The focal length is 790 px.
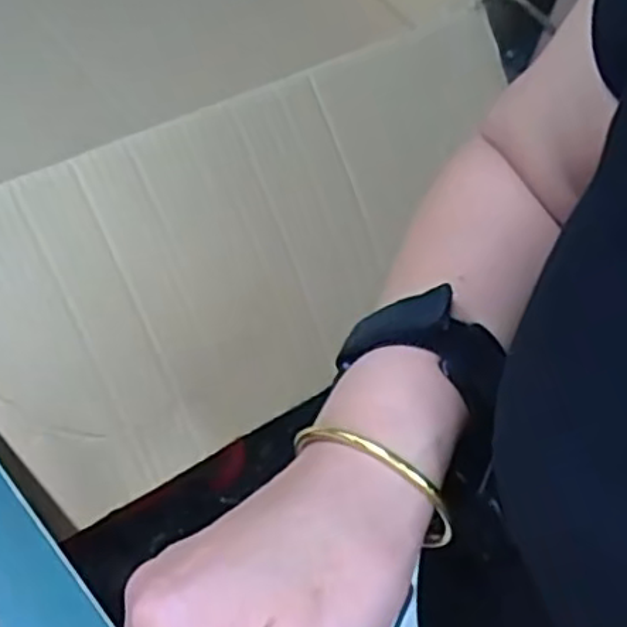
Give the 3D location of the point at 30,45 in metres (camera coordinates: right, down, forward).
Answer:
(-0.277, -0.261, 0.772)

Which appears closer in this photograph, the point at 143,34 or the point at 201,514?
the point at 201,514

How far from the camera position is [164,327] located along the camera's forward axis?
502mm

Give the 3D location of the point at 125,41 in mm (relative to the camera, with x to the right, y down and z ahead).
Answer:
(-189, -270, 795)

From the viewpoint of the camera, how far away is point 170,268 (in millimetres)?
508

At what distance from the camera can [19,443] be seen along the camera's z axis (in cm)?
45.4

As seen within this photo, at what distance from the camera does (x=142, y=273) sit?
1.629 feet

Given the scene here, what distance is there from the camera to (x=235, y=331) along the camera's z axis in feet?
1.736

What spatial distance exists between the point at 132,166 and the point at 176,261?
0.065m

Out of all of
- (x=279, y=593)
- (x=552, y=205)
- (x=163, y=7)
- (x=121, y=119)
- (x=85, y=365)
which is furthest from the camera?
(x=121, y=119)

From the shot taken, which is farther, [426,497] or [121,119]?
[121,119]

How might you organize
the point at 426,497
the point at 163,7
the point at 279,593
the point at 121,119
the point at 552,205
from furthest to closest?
the point at 121,119 > the point at 163,7 > the point at 552,205 > the point at 426,497 > the point at 279,593

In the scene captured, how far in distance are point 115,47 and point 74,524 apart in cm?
51.3

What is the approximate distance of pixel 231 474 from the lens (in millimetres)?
526

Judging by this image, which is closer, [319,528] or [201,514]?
[319,528]

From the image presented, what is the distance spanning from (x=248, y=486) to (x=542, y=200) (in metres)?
0.282

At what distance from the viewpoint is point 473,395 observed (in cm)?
29.0

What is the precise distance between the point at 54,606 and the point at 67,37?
62.3 centimetres

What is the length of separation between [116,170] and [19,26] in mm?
352

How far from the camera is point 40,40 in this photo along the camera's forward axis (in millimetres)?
770

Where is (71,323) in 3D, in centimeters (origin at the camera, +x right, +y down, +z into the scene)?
(-14.7, 0.6, 47.1)

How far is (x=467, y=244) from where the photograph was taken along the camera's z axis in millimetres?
337
